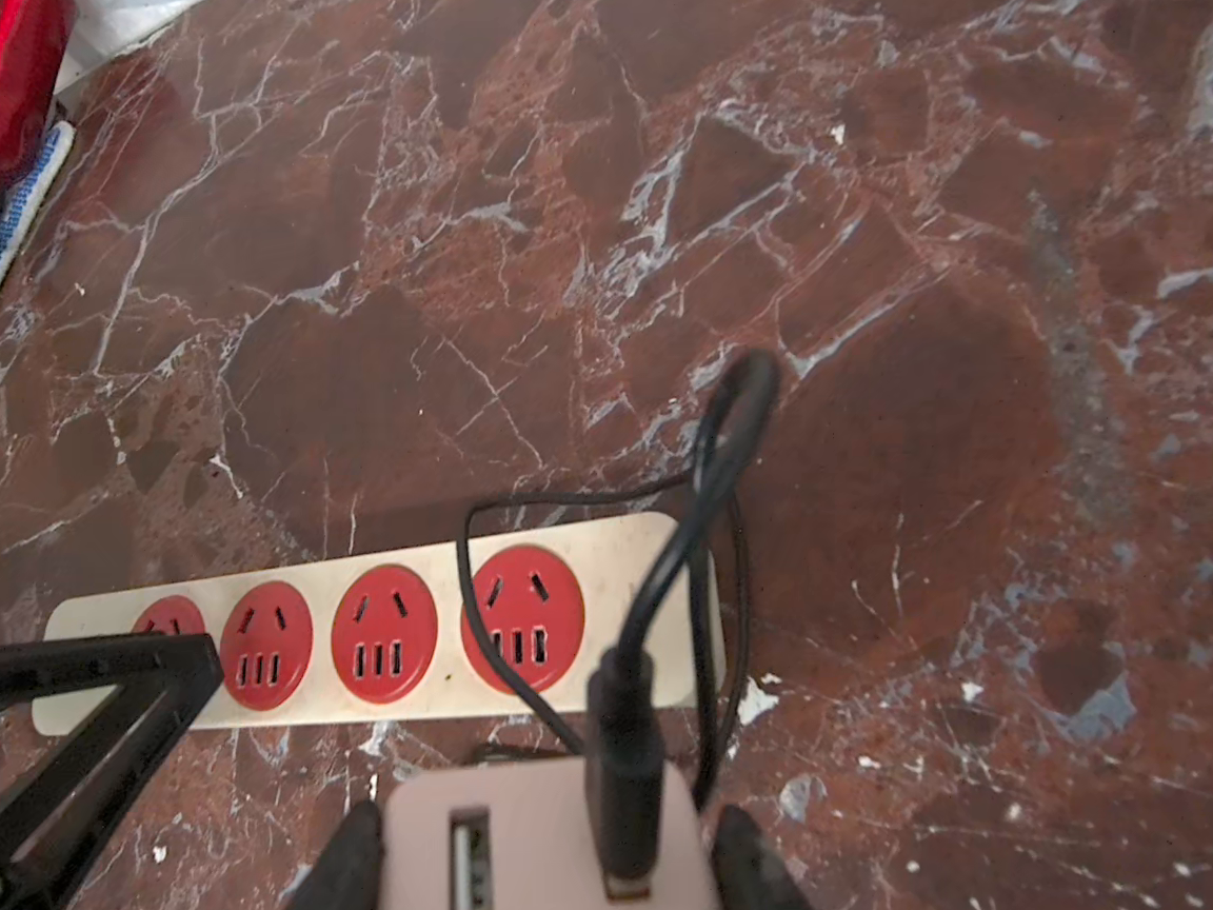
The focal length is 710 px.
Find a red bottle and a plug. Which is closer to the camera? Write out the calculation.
Red bottle: at (14, 32), depth ≈ 40.5 cm
Plug: at (624, 751), depth ≈ 7.1 cm
Compare the depths: 7.1 < 40.5
Answer: plug
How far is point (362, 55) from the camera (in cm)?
33.9
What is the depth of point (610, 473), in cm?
22.7
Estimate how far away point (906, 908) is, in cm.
16.6
